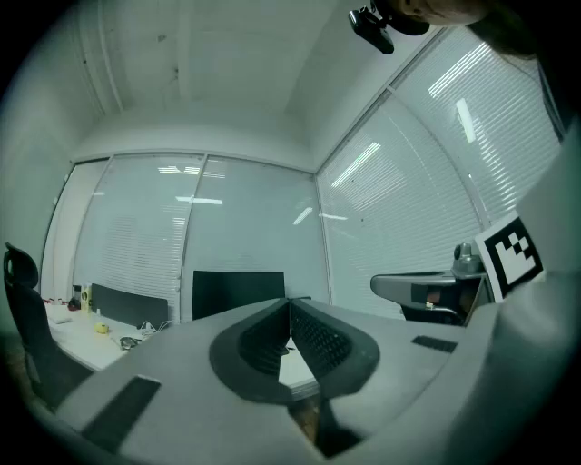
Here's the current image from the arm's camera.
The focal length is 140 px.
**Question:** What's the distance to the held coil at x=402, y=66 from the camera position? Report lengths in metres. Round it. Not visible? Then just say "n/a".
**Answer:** n/a

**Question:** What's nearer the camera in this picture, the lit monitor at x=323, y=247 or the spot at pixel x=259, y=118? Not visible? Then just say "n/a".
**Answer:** n/a

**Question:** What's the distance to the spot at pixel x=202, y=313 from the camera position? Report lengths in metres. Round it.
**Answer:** 0.6

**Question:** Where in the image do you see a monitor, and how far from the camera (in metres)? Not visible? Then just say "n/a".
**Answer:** x=239, y=293, 0.8 m

